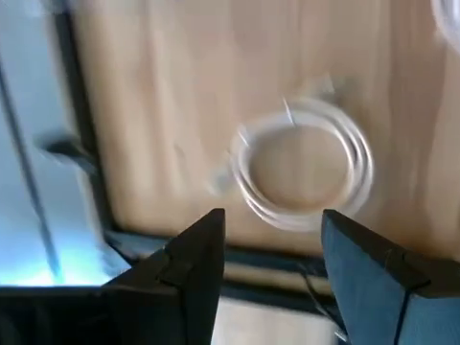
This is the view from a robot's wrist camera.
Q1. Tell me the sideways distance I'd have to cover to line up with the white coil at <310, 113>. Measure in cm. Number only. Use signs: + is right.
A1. 4.9

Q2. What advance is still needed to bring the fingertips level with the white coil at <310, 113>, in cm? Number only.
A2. 20.4

